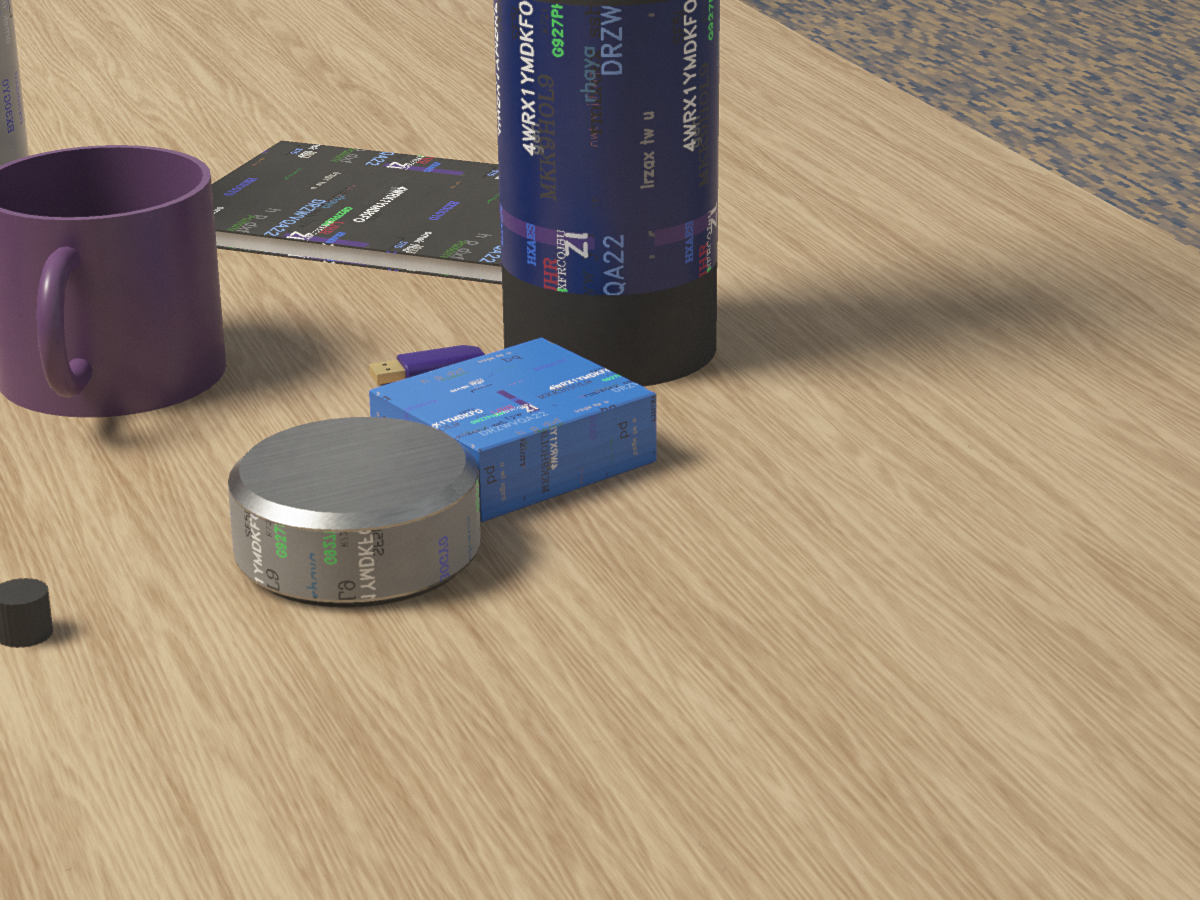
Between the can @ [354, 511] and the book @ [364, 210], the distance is 37.2 cm.
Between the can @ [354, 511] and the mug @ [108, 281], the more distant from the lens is the mug.
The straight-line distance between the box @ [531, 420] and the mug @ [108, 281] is 18.0 cm.
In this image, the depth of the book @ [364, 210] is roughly 115.6 cm.
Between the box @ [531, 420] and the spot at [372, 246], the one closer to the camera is the box @ [531, 420].
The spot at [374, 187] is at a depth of 118.6 cm.
